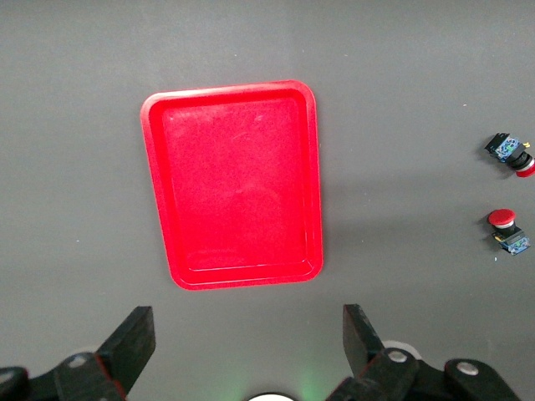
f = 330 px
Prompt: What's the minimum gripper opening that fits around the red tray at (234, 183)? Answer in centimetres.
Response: 26.8 centimetres

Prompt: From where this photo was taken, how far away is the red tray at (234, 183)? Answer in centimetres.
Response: 54.6 centimetres

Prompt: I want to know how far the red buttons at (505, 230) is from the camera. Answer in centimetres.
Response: 55.0 centimetres

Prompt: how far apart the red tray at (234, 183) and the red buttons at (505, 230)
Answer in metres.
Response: 0.470 metres

